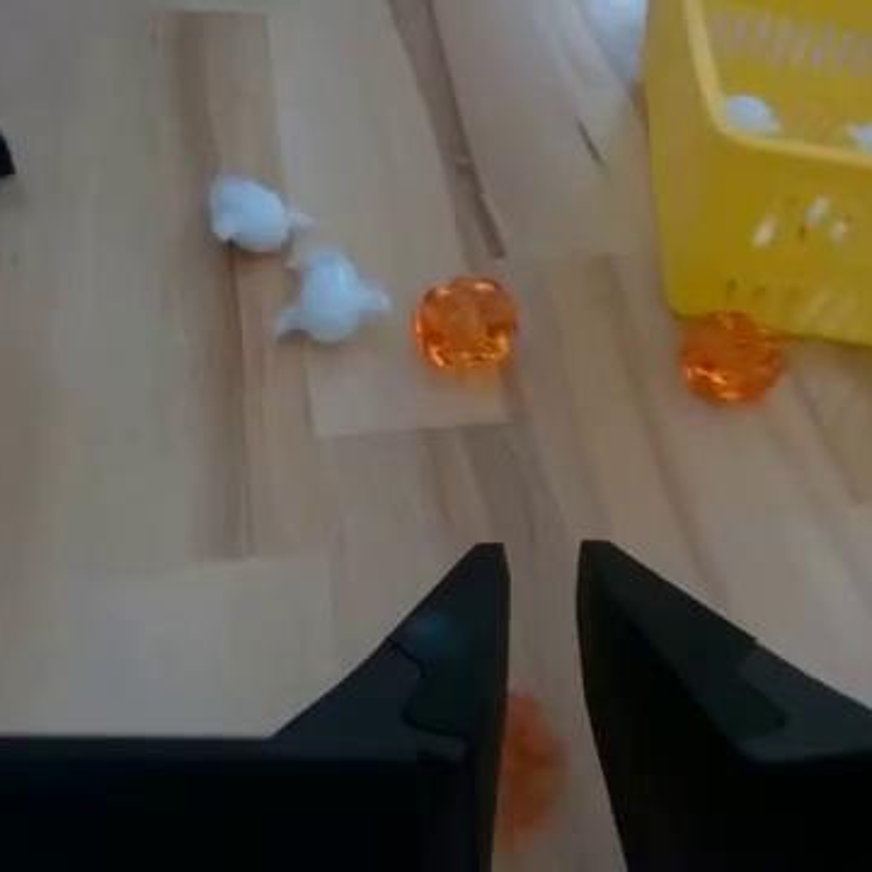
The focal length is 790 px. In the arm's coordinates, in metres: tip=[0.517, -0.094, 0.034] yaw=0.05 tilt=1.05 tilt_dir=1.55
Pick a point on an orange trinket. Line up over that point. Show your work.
Orange trinket: at (526, 752)
Spot straight below the gripper: (496, 678)
Offset right in the picture ≈ 0.005 m
Offset up in the picture ≈ -0.012 m
Picture right, in the arm's axes = (cos(yaw), sin(yaw)) = (cos(0.05), sin(0.05)) = (0.999, 0.050)
Picture up, in the arm's axes = (-sin(yaw), cos(yaw)) = (-0.050, 0.999)
Move = offset right × picture right + offset up × picture up = 0.005 × (0.999, 0.050) + (-0.012) × (-0.050, 0.999) = (0.006, -0.012) m
Target = tip + move = (0.517, -0.094) + (0.006, -0.012) = (0.523, -0.106) m
Length of the move = √(0.006² + (-0.012)²) = 0.013 m
Lined up before the move (within 0.02 m)? 0.013 < 0.02, so yes
